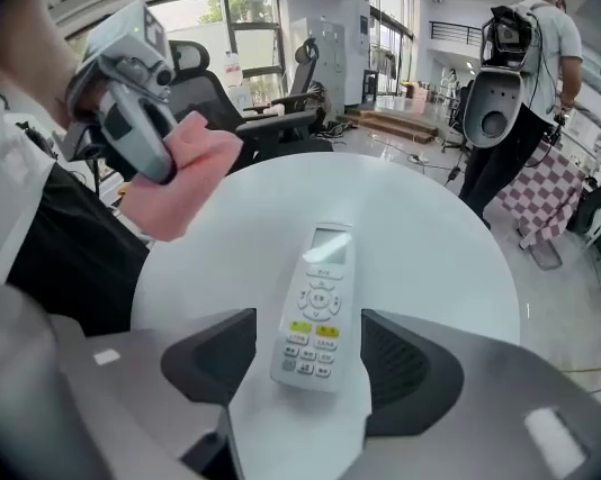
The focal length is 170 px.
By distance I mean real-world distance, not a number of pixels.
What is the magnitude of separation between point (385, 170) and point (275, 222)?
0.23m

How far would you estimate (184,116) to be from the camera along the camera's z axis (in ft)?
1.70

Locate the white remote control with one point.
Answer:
[315, 314]

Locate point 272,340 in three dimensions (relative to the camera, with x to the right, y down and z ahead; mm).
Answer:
(-25, 90, 141)

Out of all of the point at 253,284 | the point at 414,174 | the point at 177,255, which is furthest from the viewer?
the point at 414,174

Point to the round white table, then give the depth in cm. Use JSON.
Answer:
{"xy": [425, 237], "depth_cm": 18.5}

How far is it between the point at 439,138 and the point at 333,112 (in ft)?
6.55

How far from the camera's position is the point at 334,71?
2.20 meters

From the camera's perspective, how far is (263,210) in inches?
9.90

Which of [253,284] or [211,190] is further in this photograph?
[253,284]

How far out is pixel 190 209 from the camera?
0.448 feet

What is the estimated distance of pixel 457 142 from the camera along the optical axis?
5.952ft

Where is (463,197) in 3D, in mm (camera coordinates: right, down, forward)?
(1423, -356, 1095)

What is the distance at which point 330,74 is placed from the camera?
2.21 metres

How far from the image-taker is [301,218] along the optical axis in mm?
232

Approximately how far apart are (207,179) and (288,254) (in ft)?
0.38

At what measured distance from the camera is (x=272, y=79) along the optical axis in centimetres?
234.0

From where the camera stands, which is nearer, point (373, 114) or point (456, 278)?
point (456, 278)

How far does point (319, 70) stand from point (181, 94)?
2817 millimetres
